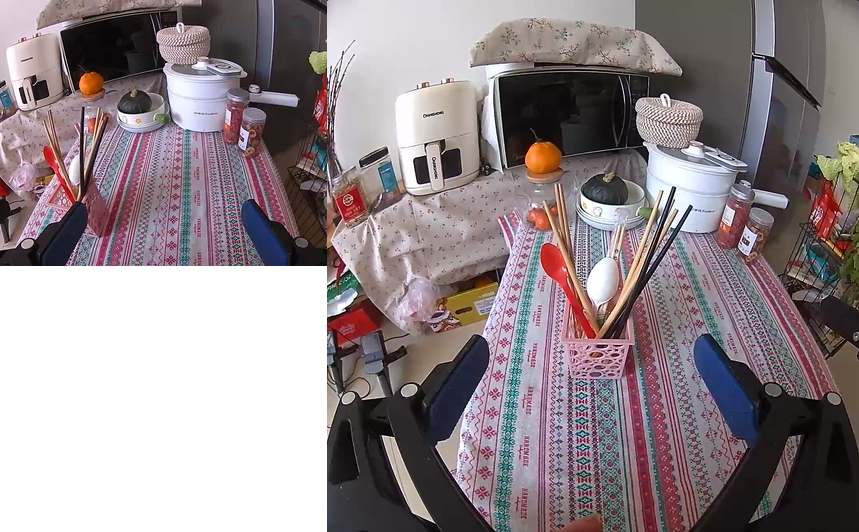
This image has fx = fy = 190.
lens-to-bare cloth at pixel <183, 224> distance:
13.0 in
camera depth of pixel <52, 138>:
11.9 in
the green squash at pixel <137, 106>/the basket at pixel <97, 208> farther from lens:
The green squash
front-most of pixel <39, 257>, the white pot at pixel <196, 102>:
Pixel <39, 257>
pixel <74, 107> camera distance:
28.3 in
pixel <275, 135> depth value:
30.4 in
